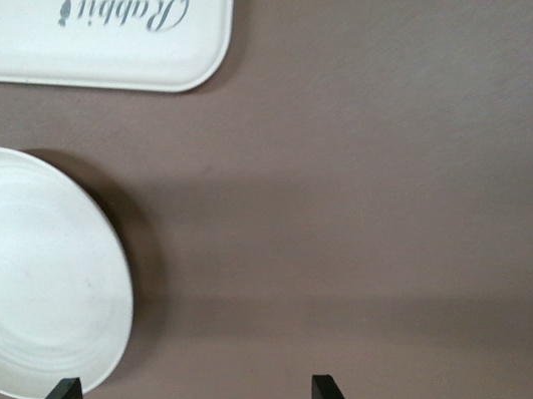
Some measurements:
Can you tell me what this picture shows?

It shows a round white dish and part of a white rectangular tray with lettering on a plain brown surface, with dark gripper tips at the bottom edge.

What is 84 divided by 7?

12

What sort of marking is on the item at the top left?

Dark, decorative cursive lettering, upside down

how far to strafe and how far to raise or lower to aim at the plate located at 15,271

left: 0.152 m and up: 0.020 m

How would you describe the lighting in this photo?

The light is soft and rather dim, with shadows falling on the brown surface.

